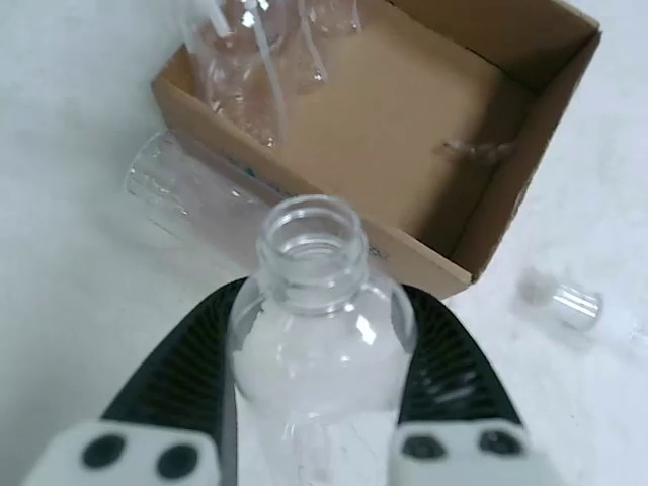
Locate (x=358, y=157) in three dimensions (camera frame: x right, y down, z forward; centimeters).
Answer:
(1.4, -4.6, 24.7)

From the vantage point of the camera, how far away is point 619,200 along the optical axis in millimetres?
263

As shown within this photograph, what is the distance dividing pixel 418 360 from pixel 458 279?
0.280ft

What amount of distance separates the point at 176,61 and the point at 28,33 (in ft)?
0.409

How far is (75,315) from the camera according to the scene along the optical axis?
20.9 centimetres

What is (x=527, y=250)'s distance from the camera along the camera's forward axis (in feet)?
0.809

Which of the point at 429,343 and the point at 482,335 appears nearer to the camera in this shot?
the point at 429,343

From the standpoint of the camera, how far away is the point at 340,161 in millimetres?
245

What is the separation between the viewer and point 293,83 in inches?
9.91

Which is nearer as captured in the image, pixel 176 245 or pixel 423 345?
pixel 423 345

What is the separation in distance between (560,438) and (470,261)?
9.9 centimetres

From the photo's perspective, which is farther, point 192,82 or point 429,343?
point 192,82

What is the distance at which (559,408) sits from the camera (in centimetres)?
22.2

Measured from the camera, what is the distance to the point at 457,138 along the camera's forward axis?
0.257 metres

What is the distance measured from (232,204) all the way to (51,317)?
0.096 meters

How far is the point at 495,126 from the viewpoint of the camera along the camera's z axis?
0.856 ft

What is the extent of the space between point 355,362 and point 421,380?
0.070 ft

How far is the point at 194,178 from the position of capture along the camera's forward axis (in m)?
0.234

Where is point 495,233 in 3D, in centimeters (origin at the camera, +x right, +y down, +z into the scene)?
(6.7, -0.4, 19.1)

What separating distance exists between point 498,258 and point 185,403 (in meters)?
0.196

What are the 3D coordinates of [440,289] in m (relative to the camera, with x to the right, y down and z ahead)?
(0.046, 0.020, 0.196)
